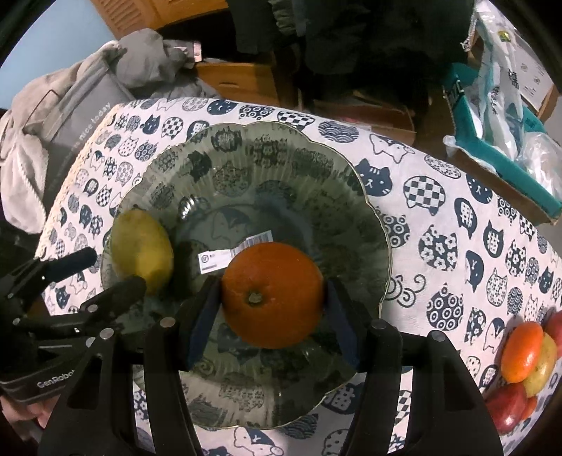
Is the measured width of the small orange located at (272, 285) below 81 mm?
1) Yes
2) No
Answer:
1) Yes
For the yellow fruit located at (141, 247) to end up at the small orange located at (272, 285), does it shift right or left?
1) left
2) right
Answer:
2) right
Tell me whether the small orange located at (272, 285) has to head closer to the camera or farther from the camera to reach the yellow fruit located at (141, 247).
1) farther
2) closer
Answer:
1) farther
